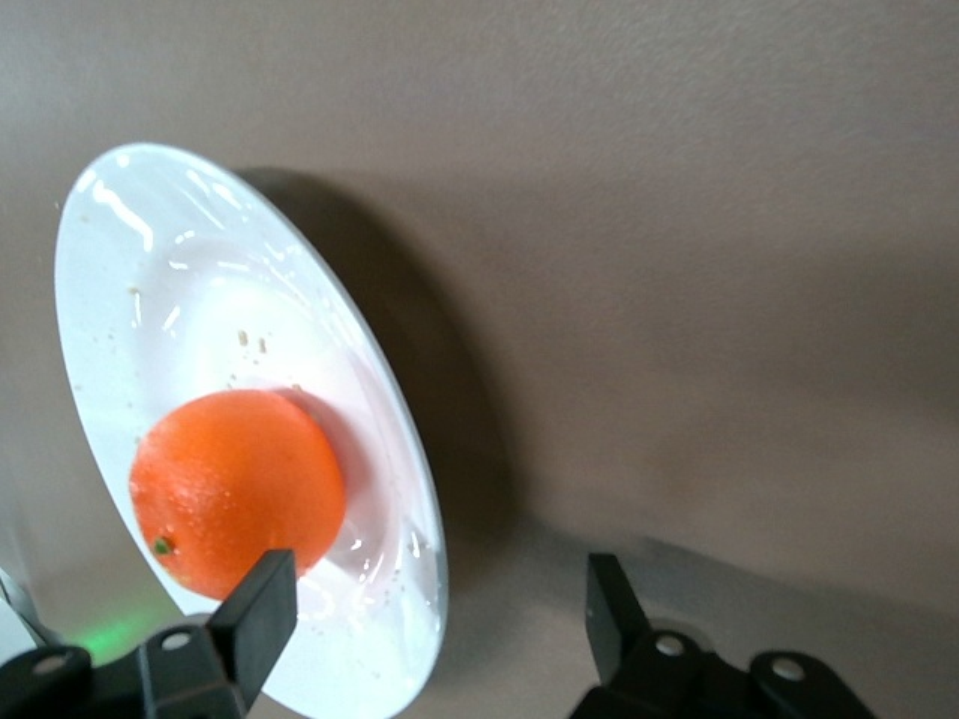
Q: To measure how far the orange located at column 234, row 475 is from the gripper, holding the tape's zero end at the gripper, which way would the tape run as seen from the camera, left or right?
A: Left
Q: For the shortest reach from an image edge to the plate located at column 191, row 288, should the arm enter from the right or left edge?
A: Left
